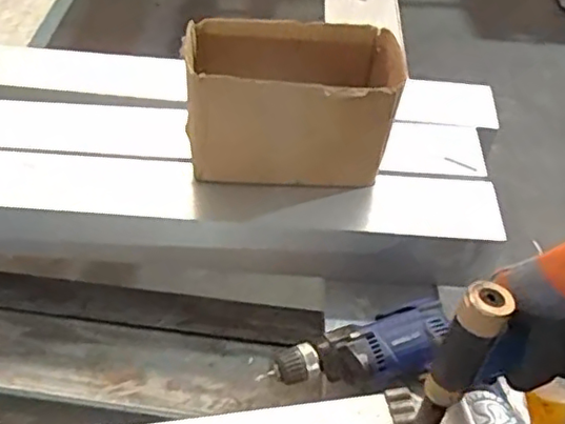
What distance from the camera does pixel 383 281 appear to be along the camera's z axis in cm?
85.2

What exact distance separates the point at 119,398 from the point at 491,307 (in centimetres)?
48.8

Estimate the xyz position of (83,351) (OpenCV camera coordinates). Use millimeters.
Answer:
(-253, 178, 812)

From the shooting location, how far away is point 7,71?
992 millimetres

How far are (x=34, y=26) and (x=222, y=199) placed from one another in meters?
0.650

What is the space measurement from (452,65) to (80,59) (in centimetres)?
165.2

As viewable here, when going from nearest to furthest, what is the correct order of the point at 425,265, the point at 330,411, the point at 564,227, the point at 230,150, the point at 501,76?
the point at 330,411 < the point at 230,150 < the point at 425,265 < the point at 564,227 < the point at 501,76

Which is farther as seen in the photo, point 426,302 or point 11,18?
point 11,18

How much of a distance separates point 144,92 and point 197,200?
343 millimetres

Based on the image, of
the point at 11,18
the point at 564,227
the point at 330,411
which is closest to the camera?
the point at 330,411

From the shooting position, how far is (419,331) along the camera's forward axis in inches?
29.15

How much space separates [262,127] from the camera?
28.92 inches

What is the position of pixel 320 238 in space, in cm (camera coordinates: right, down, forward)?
(4.7, 3.3, 81.4)

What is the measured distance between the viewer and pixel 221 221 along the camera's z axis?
0.793 m

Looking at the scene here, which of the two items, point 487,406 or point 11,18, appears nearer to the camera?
point 487,406

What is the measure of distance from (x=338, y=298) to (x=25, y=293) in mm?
423

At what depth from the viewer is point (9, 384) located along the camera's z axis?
777 mm

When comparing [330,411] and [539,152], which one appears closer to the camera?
[330,411]

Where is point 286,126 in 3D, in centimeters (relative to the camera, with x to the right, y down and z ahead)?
(0.4, -9.5, 73.0)

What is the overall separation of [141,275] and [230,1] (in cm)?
179.6

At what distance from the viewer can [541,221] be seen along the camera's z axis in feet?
6.584

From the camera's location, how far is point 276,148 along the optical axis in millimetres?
751

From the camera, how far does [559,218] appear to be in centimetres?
200.5
